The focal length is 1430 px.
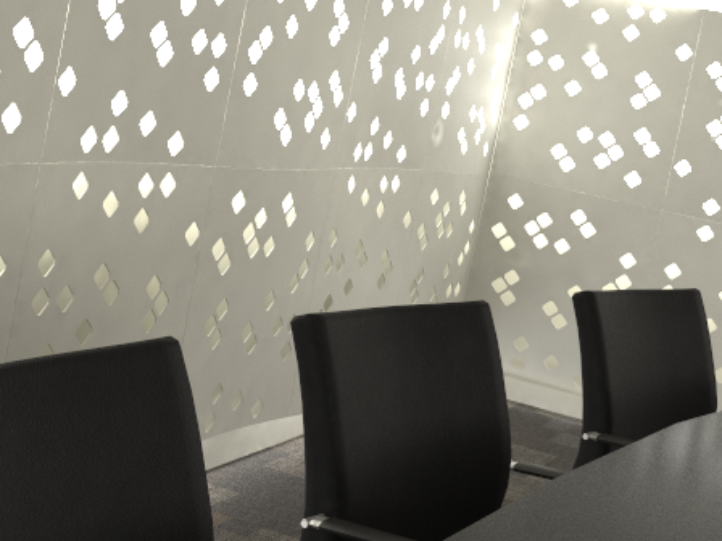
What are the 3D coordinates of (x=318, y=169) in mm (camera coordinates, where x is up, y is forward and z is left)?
(246, 3508, 103)

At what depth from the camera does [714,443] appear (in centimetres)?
181

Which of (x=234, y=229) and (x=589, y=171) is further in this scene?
(x=589, y=171)

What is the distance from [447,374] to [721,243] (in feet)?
9.09

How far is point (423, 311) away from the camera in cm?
185

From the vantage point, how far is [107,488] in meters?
1.27

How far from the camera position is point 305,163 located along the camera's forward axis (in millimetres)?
3424

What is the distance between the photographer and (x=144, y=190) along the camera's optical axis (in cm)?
298

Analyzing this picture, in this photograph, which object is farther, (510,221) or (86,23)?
(510,221)

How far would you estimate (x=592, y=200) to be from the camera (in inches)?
179

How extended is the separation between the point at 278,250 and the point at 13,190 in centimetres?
102

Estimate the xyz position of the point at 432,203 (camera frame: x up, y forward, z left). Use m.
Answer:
(0.21, 4.48, -0.23)

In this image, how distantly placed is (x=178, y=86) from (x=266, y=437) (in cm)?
121

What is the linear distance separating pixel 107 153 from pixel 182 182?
0.28m

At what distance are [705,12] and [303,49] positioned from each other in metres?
1.65

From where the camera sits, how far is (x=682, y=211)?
176 inches

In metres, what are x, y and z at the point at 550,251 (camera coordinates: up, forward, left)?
(0.06, 4.64, -0.62)

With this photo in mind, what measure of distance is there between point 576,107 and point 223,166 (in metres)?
1.79

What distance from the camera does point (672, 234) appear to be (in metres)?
4.48

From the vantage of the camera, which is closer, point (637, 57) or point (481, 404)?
point (481, 404)

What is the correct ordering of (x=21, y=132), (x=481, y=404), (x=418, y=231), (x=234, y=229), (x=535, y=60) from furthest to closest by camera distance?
(x=535, y=60) > (x=418, y=231) > (x=234, y=229) > (x=21, y=132) > (x=481, y=404)

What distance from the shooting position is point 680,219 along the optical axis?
4.47 metres

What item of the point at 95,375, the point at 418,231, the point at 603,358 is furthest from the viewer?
the point at 418,231
